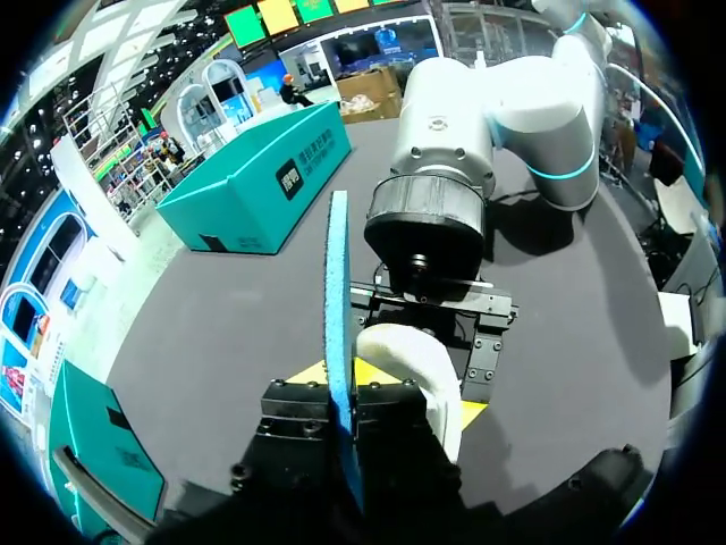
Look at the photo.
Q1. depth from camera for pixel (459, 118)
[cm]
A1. Roughly 15.8cm.

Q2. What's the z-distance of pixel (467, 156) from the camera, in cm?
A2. Roughly 15.1cm from the viewpoint.

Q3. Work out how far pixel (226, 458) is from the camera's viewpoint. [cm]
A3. I'd say 17.4cm.

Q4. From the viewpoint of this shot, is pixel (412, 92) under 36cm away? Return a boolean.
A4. True

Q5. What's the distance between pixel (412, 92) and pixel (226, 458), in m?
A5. Roughly 0.436m.

